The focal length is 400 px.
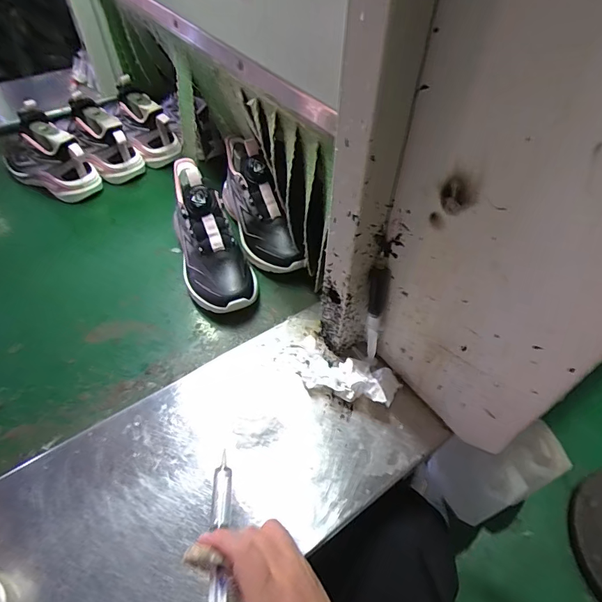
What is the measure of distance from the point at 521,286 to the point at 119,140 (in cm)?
69.4

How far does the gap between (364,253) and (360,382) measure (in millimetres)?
145

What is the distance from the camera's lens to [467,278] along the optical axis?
0.327m

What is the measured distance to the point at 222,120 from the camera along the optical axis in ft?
2.115

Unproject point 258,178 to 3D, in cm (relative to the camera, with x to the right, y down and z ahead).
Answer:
(-6.3, -18.3, 59.7)

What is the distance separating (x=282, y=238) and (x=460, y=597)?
0.924m

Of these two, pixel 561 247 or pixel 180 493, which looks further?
pixel 180 493

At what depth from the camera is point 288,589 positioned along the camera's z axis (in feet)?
0.941

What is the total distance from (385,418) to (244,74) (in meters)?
0.434

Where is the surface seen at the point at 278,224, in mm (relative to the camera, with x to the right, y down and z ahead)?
(-35, -116, 610)

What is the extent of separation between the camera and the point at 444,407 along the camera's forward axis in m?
0.435

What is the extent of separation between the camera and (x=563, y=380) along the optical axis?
0.292 m

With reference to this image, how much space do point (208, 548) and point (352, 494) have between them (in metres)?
0.160

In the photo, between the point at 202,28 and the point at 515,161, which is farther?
the point at 202,28

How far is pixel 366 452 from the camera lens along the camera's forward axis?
429 millimetres

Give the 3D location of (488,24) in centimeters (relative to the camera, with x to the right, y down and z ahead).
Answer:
(10.6, -15.7, 22.7)

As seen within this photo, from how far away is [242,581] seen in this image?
0.914 ft

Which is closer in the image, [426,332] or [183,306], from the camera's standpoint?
[426,332]

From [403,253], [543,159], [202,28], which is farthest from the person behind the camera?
[202,28]

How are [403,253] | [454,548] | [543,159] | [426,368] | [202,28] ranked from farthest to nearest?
[454,548] → [202,28] → [426,368] → [403,253] → [543,159]

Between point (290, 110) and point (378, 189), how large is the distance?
17.1 centimetres

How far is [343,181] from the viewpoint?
1.101ft

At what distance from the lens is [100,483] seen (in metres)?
0.402
